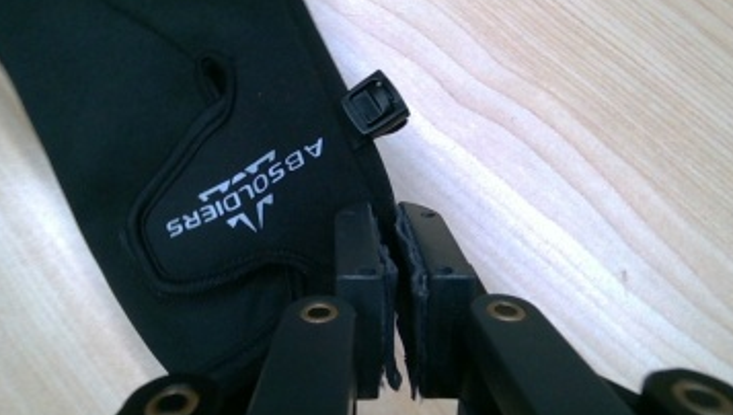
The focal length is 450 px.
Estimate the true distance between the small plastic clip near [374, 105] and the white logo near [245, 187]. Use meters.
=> Looks like 0.049 m.
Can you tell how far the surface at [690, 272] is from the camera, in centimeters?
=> I'd estimate 18.2 cm.
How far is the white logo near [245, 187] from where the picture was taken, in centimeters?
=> Somewhere near 13.9 cm.
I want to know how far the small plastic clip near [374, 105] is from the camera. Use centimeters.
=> Looks like 12.0 cm.
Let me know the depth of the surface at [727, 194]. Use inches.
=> Around 7.6 in.
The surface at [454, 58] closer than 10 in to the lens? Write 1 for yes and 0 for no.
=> 1
